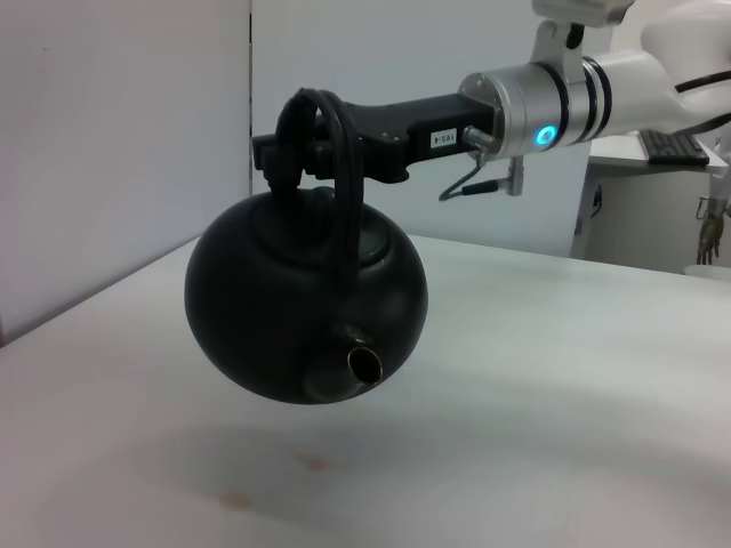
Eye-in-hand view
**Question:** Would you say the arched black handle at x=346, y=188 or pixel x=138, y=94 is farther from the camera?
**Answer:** Pixel x=138, y=94

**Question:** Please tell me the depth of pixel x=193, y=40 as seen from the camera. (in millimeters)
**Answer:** 709 mm

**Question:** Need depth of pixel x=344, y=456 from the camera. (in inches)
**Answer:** 16.7 in

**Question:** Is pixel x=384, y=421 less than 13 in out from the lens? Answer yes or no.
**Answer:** No

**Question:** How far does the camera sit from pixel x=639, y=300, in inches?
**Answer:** 26.8 in

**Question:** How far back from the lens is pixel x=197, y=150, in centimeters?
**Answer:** 75.3 cm

